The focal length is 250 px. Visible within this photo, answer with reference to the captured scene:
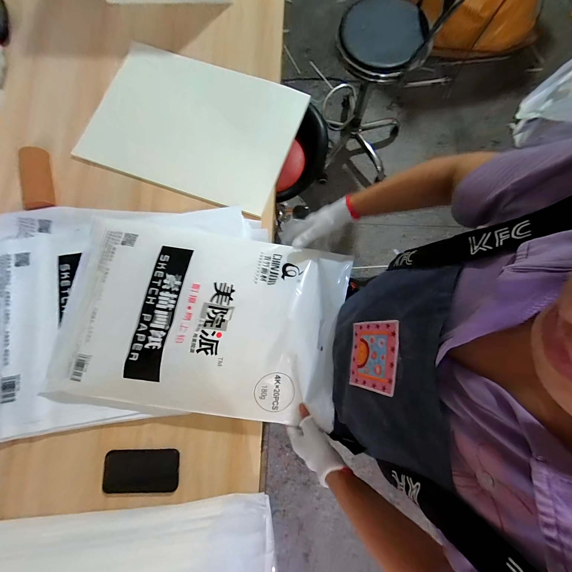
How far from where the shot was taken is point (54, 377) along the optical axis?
20.37 inches

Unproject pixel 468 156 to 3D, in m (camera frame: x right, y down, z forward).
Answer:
(0.282, -0.200, 0.390)

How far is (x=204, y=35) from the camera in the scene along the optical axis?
0.792 metres

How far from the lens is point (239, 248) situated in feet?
1.872

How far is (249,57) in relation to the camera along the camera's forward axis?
0.869 metres

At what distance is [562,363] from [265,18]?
111.1cm

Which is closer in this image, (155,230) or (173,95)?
(155,230)

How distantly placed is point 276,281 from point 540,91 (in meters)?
1.659

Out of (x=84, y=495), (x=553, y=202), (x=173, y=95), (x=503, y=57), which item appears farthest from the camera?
(x=503, y=57)

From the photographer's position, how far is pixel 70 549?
39.3 centimetres

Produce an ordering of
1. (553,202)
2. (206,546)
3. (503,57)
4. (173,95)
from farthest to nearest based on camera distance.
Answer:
(503,57), (173,95), (206,546), (553,202)

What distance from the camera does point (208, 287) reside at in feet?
1.744

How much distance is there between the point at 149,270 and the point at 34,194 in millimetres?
387

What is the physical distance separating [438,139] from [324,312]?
1609 millimetres

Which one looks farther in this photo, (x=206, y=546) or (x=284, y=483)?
(x=284, y=483)

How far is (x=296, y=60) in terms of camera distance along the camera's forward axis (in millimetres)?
1602

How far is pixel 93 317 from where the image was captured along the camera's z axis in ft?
1.746

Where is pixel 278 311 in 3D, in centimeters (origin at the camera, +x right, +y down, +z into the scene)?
(-1.5, 5.1, 51.4)

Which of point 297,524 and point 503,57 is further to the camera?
point 503,57

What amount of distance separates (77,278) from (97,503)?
0.465 meters

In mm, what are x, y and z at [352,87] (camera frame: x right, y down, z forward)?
(364, -1083, 1381)

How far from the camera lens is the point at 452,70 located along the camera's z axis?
1.545 meters

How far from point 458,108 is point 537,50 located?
0.521 meters
